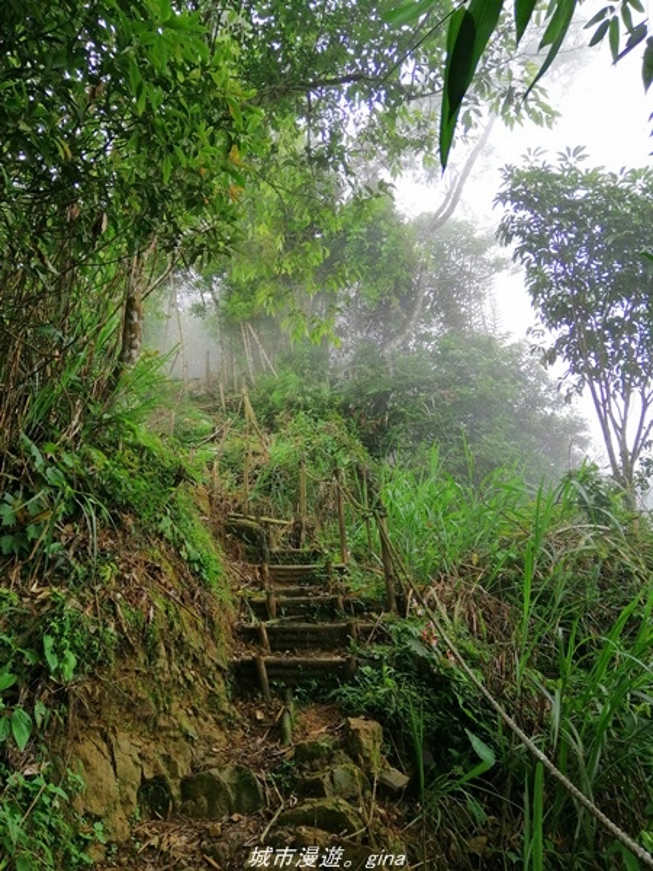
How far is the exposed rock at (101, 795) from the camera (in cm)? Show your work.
Endpoints: (84, 735), (114, 841)
True size ≈ 37.1 cm
Size in pixels = √((114 − 84)² + (841 − 735)²) = 110 px
Focal length ≈ 530 px
Distance from the camera = focal length × true size / size in pixels = 530 × 37.1 / 110 = 178.8 cm
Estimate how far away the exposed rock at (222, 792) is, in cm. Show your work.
Endpoints: (180, 800), (262, 786)
True size ≈ 31.1 cm
Size in pixels = √((262 − 180)² + (800 − 786)²) = 83 px
Distance from the camera = focal length × true size / size in pixels = 530 × 31.1 / 83 = 198.6 cm
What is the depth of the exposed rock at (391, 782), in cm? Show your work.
Endpoints: (380, 772), (406, 789)
True size ≈ 11.8 cm
Size in pixels = √((406 − 380)² + (789 − 772)²) = 31 px
Distance from the camera = focal length × true size / size in pixels = 530 × 11.8 / 31 = 201.7 cm
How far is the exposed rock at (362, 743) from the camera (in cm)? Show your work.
Endpoints: (372, 720), (370, 774)
True size ≈ 21.0 cm
Size in pixels = √((372 − 370)² + (774 − 720)²) = 54 px
Distance from the camera = focal length × true size / size in pixels = 530 × 21.0 / 54 = 206.1 cm
